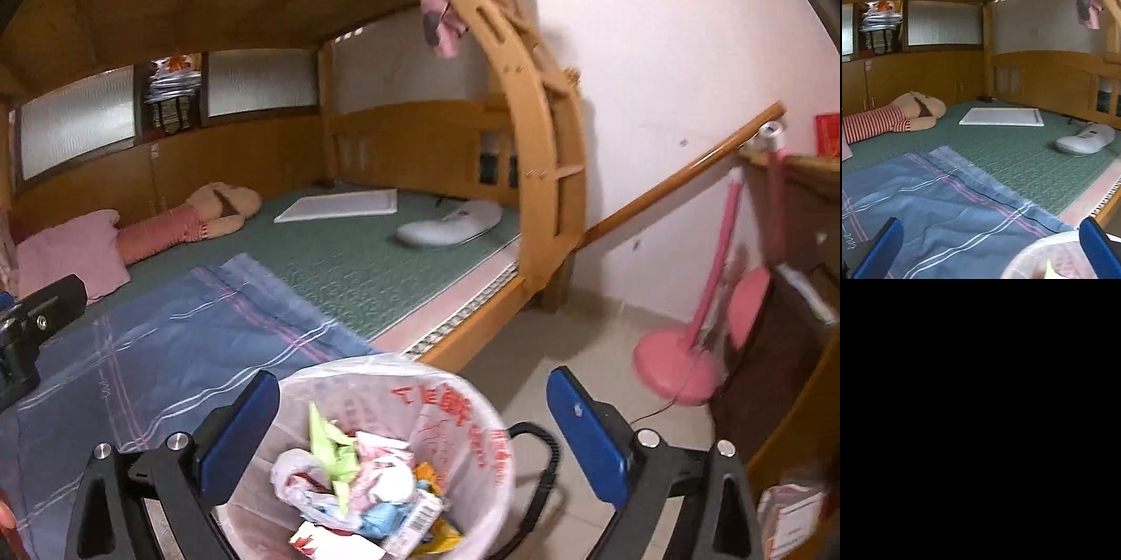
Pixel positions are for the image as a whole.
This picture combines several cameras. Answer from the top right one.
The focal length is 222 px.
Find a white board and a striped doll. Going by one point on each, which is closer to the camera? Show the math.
White board: pixel (1003, 116), depth ≈ 142.6 cm
Striped doll: pixel (891, 121), depth ≈ 118.4 cm
Compare the depths: 118.4 < 142.6
Closer to the camera: striped doll
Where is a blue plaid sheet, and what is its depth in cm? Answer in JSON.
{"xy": [873, 218], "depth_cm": 52.7}
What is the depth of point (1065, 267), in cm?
40.4
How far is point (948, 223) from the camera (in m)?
0.525
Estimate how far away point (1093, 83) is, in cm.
121.0
